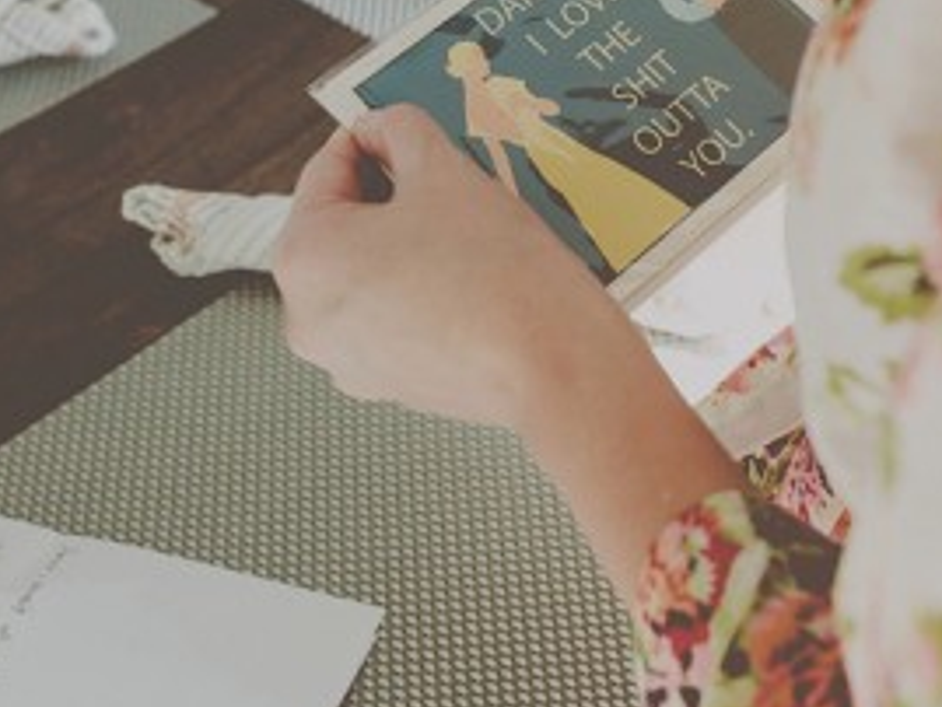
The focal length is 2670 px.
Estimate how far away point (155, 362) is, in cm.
122.5
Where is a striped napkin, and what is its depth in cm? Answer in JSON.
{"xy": [208, 229], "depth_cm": 124.4}
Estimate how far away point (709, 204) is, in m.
1.13
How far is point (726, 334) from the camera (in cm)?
121.7
